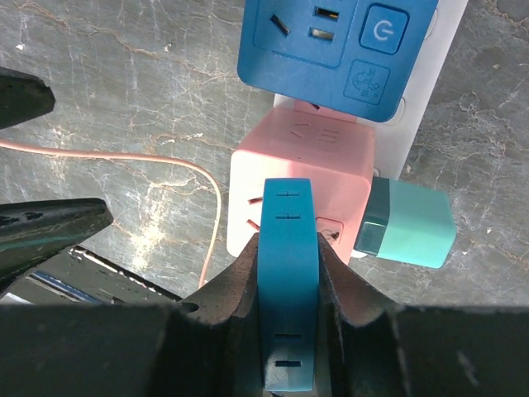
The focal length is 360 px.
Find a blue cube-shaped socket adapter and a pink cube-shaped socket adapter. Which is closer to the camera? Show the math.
Blue cube-shaped socket adapter: at (330, 50), depth ≈ 11.7 cm
Pink cube-shaped socket adapter: at (301, 145), depth ≈ 15.7 cm
Comparison: 11.7 < 15.7
Closer: blue cube-shaped socket adapter
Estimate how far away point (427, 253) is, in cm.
16.8
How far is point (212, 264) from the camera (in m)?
0.310
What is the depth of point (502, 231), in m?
0.242
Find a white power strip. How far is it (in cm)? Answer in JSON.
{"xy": [396, 131], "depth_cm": 21.8}
